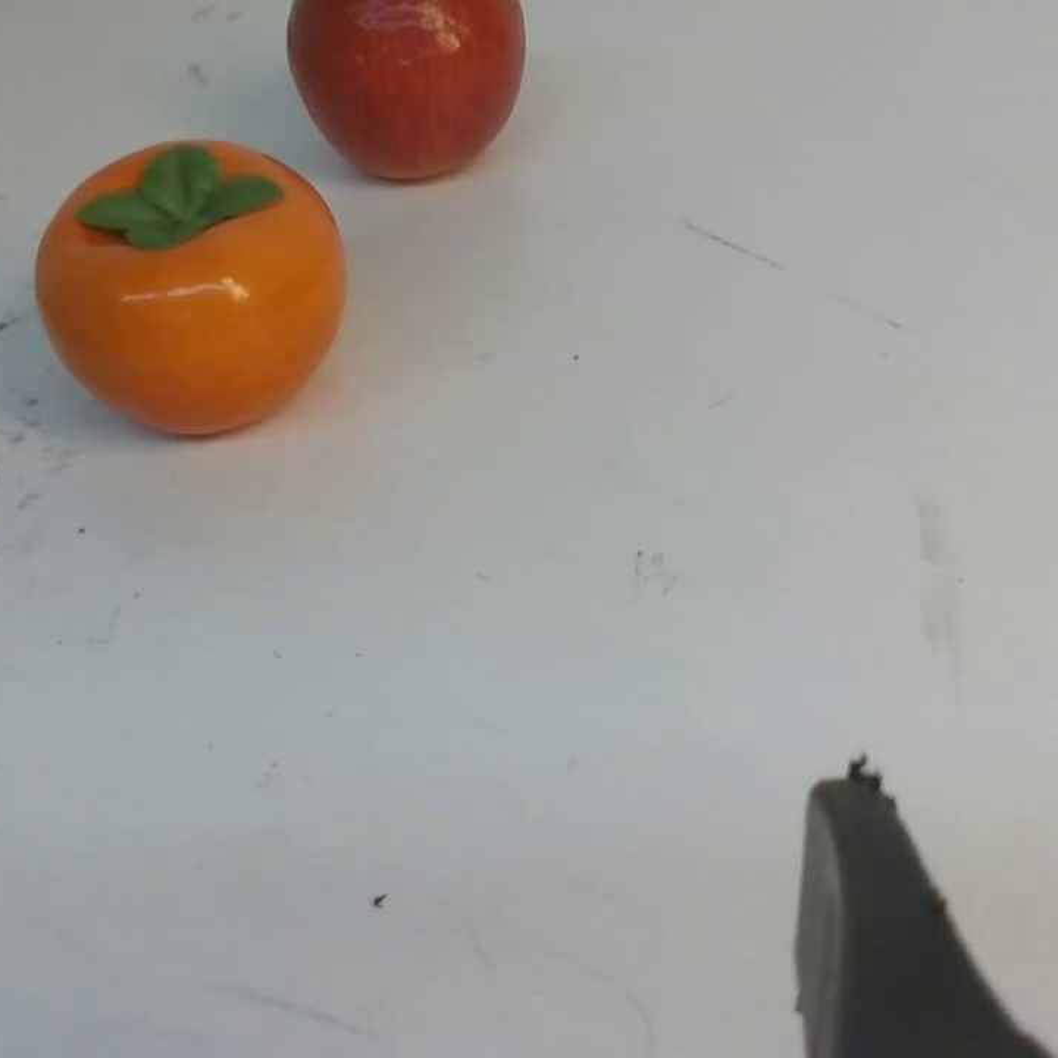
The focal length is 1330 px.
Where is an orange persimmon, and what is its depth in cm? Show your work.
Location: (191, 252)
Edge pixels: (55, 215), (326, 350)
Apparent size = √((326 − 55)² + (350 − 215)²) = 303 px
Real size ≈ 7.9 cm
Distance = focal length × real size / apparent size = 1330 × 7.9 / 303 = 34.7 cm
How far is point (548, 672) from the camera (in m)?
0.297
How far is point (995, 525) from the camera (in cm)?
32.1
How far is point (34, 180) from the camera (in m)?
0.493
